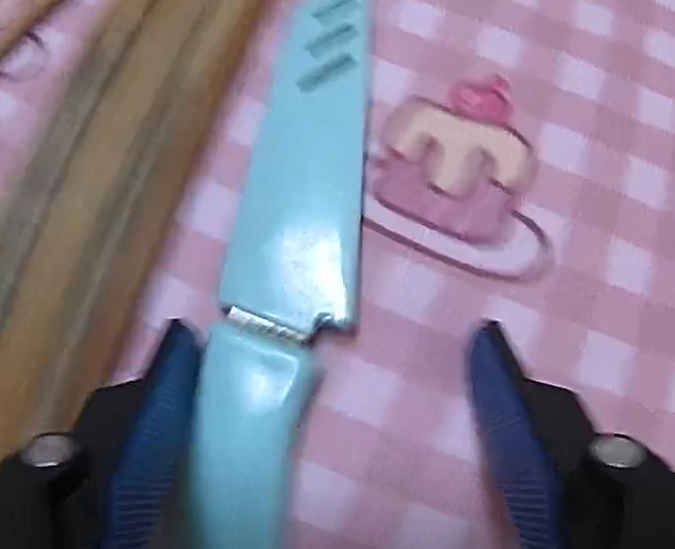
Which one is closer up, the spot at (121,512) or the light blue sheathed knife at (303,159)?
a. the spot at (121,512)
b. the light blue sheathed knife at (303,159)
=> a
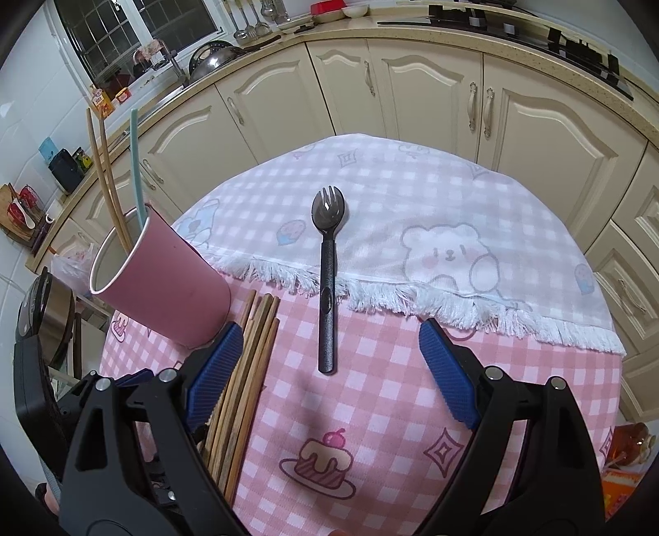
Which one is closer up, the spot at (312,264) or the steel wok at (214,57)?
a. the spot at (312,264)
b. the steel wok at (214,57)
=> a
